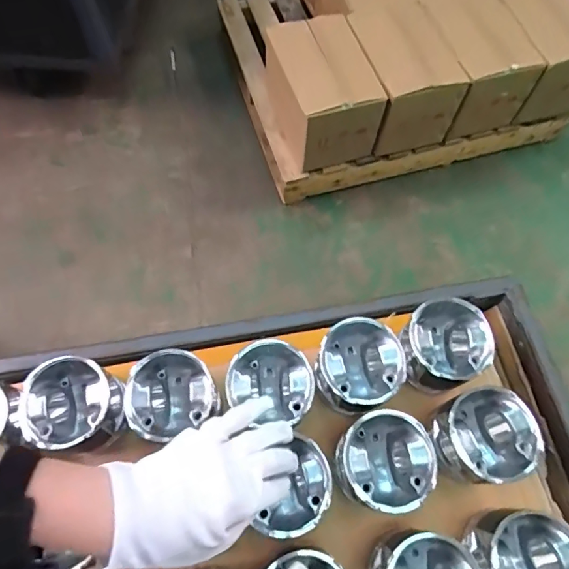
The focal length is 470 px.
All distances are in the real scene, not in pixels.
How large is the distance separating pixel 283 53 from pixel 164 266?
2.380 feet

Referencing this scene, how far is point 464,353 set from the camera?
52.8cm

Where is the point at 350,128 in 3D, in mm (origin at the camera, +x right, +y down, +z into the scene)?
(177, -415, 1250)

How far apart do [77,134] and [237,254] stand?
709mm

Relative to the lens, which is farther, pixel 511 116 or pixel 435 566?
pixel 511 116

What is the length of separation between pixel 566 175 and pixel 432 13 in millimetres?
653

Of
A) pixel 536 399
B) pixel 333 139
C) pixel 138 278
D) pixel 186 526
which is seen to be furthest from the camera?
pixel 138 278

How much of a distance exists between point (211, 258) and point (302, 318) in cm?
86.6

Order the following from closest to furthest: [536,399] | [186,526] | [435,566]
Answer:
[186,526] → [435,566] → [536,399]

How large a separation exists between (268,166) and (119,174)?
48.4 centimetres

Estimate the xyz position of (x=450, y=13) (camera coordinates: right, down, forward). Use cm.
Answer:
(49.5, -80.8, 139.7)

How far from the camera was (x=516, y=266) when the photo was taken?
1457 millimetres

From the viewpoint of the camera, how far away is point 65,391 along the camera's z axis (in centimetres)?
53.1

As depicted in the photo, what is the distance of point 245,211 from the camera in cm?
150.8

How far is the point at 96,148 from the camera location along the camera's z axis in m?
1.586

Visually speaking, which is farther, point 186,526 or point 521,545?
point 521,545

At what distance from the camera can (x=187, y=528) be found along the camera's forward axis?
1.076ft

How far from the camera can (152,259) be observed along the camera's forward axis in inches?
55.09

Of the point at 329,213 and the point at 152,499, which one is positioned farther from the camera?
the point at 329,213

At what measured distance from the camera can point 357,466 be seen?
47.0cm

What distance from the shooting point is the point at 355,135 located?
1.277 meters

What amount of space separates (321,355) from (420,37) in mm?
1312

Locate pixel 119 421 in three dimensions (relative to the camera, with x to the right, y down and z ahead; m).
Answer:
(-0.182, 0.152, 0.517)
